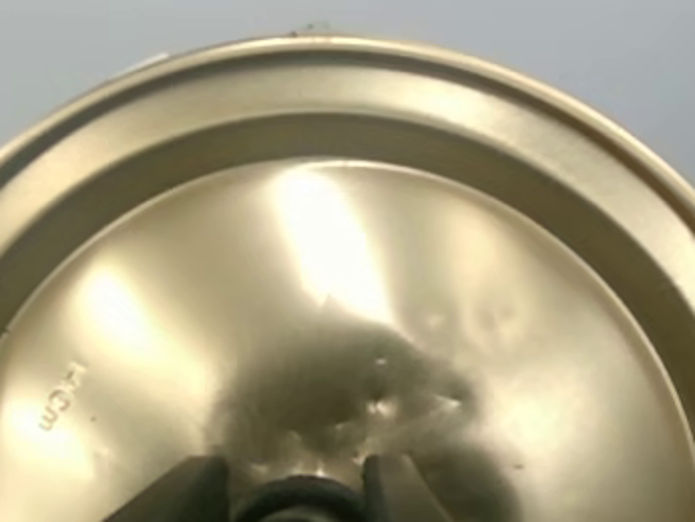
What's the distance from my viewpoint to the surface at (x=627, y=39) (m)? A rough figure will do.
0.48 m

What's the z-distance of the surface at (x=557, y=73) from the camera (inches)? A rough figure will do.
19 in

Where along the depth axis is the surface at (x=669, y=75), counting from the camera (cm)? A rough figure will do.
49 cm

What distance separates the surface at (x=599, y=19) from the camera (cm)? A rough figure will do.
47 cm

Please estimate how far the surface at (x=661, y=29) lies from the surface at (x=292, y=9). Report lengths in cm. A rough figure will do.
23 cm

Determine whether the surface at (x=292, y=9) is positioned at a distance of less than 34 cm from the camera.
no

